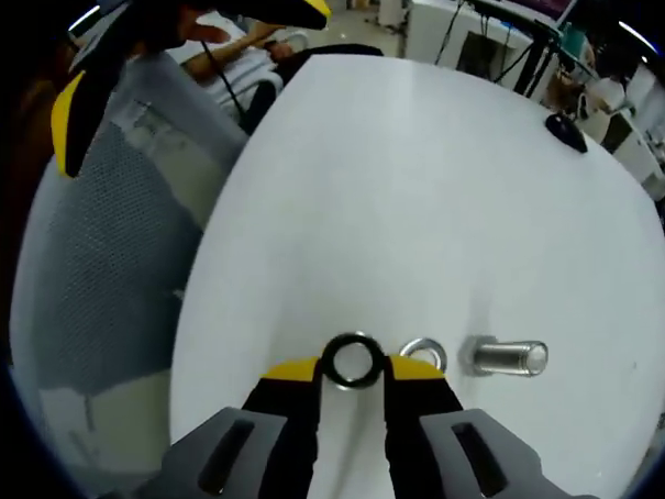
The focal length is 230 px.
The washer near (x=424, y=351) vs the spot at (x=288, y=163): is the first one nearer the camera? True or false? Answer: True.
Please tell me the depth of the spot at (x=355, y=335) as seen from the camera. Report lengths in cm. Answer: 14.2
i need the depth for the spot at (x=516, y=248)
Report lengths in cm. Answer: 15.5
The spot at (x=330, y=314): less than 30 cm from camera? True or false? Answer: True.
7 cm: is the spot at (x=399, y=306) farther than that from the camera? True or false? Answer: True.
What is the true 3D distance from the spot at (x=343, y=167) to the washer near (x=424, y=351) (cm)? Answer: 16.1
